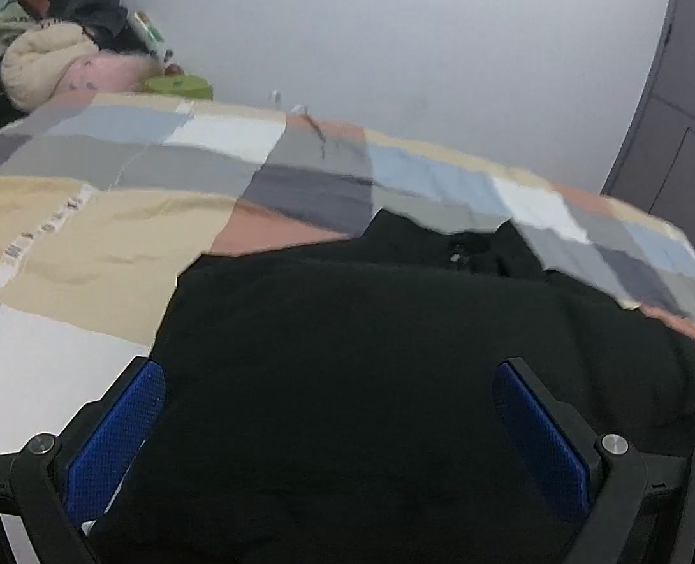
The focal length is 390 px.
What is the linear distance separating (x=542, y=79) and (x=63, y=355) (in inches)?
74.55

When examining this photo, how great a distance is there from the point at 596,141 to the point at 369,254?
1.87 m

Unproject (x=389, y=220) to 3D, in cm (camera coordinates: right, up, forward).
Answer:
(4.8, 7.0, 44.3)

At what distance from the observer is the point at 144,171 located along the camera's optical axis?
0.49 m

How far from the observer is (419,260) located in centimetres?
39.2

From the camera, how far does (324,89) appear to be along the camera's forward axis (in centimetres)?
154.5

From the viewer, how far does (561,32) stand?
128.4 cm

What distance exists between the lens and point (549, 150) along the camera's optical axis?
65.73 inches

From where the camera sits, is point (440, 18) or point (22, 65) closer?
point (22, 65)

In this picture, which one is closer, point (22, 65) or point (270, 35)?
point (22, 65)

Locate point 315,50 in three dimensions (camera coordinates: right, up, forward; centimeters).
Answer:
(-12.7, 96.1, 143.0)

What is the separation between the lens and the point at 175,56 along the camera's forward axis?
4.645ft

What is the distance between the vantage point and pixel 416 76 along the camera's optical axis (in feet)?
4.89

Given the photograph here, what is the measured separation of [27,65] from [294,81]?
44.74 inches

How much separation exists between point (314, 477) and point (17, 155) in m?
0.68

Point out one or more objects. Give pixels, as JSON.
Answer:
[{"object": "bulky black cloth garment", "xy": [401, 378]}]

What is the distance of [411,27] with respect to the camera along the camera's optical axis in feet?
4.44

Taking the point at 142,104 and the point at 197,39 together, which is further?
the point at 197,39
